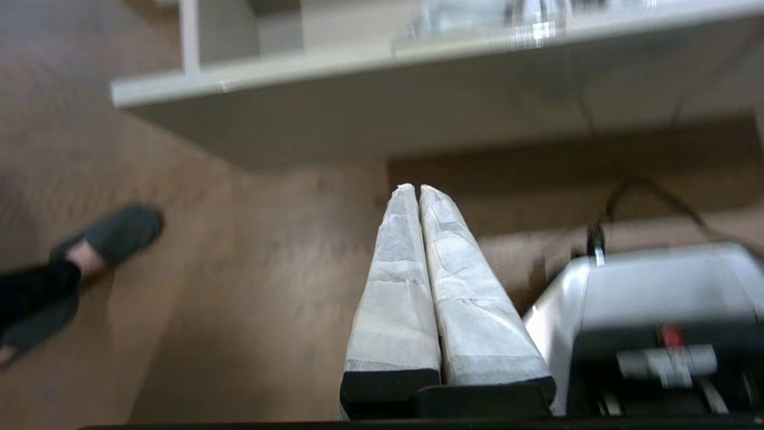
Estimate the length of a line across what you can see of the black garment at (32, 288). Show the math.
Real span: about 9.8 cm
Edge pixels: (23, 269), (43, 310)
Apparent span = sqrt((43 - 23)^2 + (310 - 269)^2) = 46 px
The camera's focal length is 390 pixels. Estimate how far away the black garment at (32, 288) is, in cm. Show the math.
Depth = focal length * real span / apparent span = 390 * 9.8 / 46 = 83.1 cm
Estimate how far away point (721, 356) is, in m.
0.554
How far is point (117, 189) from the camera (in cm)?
97.7
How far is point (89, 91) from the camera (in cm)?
102.9
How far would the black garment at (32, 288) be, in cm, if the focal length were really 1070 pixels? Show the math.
Depth = focal length * real span / apparent span = 1070 * 9.8 / 46 = 228.0 cm
